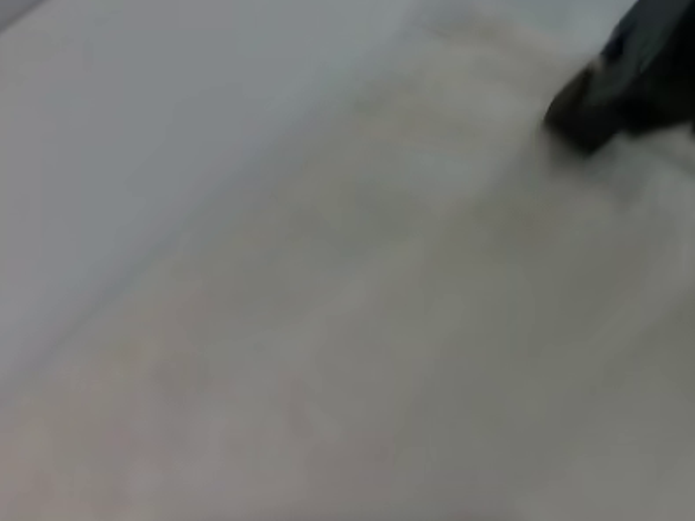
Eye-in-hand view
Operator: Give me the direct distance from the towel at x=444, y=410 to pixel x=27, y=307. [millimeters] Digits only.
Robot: 139
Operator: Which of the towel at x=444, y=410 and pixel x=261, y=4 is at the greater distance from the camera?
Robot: pixel x=261, y=4
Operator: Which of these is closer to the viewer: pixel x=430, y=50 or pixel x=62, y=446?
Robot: pixel x=62, y=446
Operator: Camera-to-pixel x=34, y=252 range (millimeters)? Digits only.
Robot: 355
